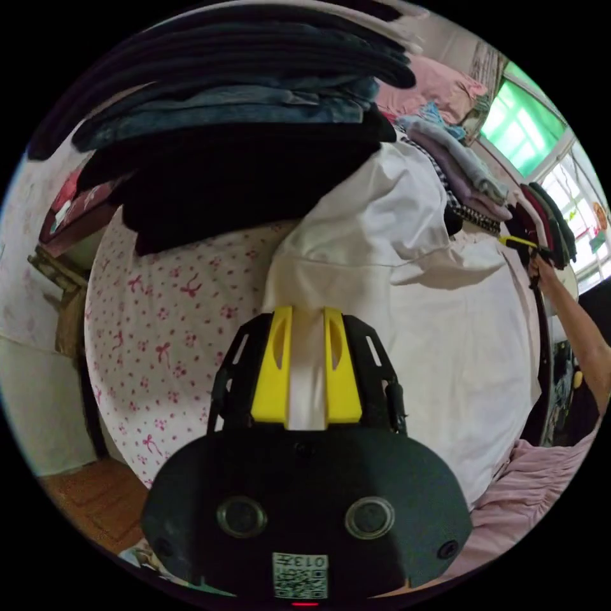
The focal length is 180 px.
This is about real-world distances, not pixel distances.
The distance from the spot at pixel <164, 410> to the spot at pixel <380, 185> is 41.2 cm.
Taking depth into account, the spot at pixel <170, 349> and the spot at pixel <179, 329> are 2.7 cm apart.
The distance from the camera to the spot at pixel <210, 196> is 16.2 cm.
The camera sees the spot at pixel <380, 185> at a depth of 20.9 cm.
